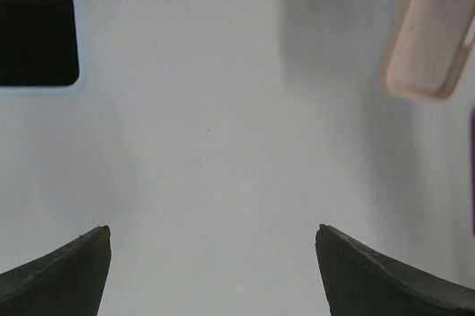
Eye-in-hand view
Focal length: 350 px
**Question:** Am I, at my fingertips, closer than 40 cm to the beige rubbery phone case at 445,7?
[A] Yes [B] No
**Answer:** A

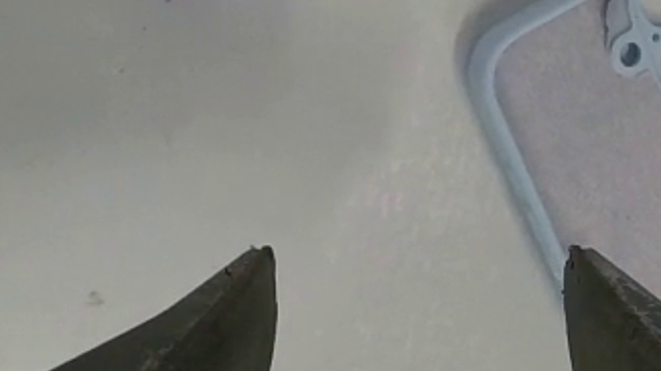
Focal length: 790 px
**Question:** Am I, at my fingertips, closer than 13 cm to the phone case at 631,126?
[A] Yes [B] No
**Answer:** A

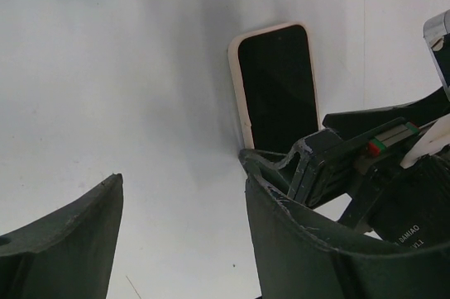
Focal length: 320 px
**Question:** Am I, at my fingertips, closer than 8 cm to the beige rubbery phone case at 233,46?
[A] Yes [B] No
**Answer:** B

